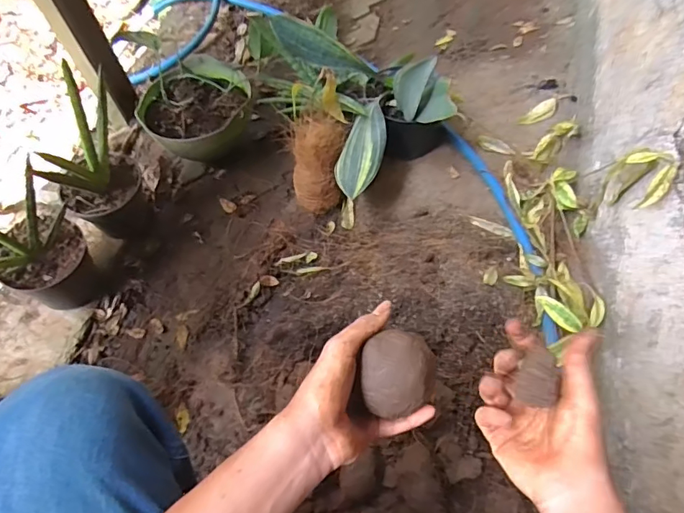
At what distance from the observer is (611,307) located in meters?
0.651

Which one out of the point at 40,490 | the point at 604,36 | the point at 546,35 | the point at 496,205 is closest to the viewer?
the point at 40,490

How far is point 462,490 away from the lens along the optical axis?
1.881 ft

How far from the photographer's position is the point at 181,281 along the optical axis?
77.7cm

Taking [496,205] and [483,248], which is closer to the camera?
[483,248]

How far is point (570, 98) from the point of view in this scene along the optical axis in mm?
913

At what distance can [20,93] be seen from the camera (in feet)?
4.978

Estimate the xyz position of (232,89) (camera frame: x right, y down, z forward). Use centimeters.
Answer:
(-19.8, -30.1, 87.5)

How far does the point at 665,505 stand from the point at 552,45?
889 mm

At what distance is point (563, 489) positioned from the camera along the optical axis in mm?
340

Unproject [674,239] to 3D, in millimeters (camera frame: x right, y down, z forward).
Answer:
(370, -19, 547)

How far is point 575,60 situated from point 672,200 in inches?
20.49

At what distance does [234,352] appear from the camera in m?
0.712

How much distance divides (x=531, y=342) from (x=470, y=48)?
0.847 m

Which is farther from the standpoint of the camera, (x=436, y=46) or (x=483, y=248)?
(x=436, y=46)

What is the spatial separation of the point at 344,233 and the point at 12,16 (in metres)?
1.718

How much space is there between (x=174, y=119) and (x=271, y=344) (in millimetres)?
451

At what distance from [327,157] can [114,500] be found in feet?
1.896

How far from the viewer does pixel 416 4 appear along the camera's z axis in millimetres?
1123

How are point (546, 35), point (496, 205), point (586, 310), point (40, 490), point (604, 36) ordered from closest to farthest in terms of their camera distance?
point (40, 490) < point (586, 310) < point (496, 205) < point (604, 36) < point (546, 35)

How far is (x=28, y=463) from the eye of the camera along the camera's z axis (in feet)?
0.911

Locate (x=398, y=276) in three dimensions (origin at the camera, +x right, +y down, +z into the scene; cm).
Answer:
(7.9, 2.8, 68.5)

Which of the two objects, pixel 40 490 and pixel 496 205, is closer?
pixel 40 490
